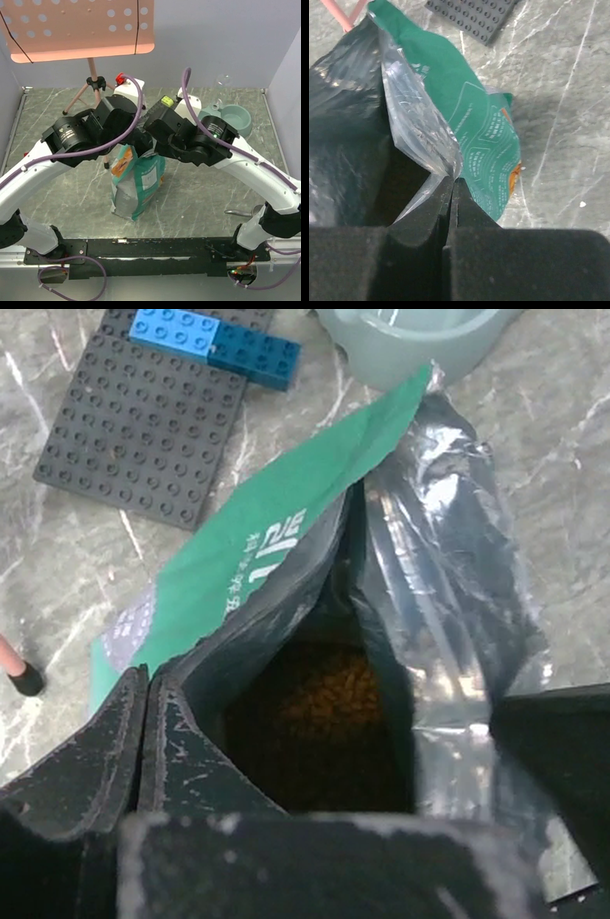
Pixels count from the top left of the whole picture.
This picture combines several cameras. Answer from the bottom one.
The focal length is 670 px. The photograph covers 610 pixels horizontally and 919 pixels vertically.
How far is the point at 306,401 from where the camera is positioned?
1.754 ft

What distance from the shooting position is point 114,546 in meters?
0.497

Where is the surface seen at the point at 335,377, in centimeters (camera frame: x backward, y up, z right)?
(-54.1, 18.6, 2.2)

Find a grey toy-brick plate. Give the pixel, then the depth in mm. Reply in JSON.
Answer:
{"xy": [178, 368], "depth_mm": 503}

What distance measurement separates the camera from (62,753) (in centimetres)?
9.2

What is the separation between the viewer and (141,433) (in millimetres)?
492

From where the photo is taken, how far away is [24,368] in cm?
50.8

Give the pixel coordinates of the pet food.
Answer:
[321,695]

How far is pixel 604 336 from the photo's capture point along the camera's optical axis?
1.888 feet

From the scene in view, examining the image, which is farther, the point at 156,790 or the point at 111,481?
the point at 111,481

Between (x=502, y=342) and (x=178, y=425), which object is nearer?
(x=178, y=425)

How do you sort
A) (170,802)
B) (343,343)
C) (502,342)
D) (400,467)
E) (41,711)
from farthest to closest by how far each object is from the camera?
(502,342)
(343,343)
(41,711)
(400,467)
(170,802)

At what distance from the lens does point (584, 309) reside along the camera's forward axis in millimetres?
577

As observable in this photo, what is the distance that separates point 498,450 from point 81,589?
338 mm

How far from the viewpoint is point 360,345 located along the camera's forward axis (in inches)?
20.18

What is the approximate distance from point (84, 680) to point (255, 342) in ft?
0.933

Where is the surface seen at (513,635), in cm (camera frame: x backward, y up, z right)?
(-17.6, -0.5, 5.0)

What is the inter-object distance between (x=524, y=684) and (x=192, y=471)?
36.4 cm

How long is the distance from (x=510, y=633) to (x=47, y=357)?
472 mm
